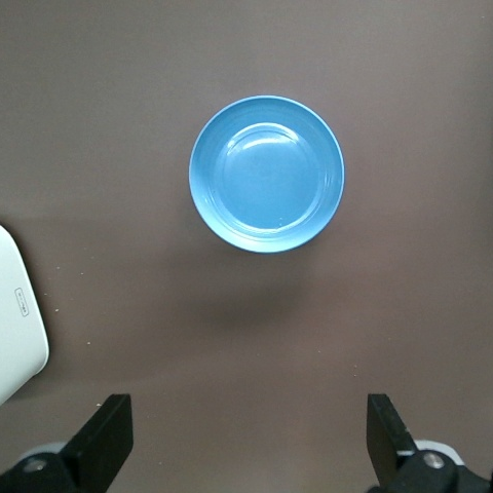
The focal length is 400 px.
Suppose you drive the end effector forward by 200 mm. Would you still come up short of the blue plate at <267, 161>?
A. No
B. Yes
B
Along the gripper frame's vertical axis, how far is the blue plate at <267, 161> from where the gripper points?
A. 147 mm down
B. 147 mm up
B
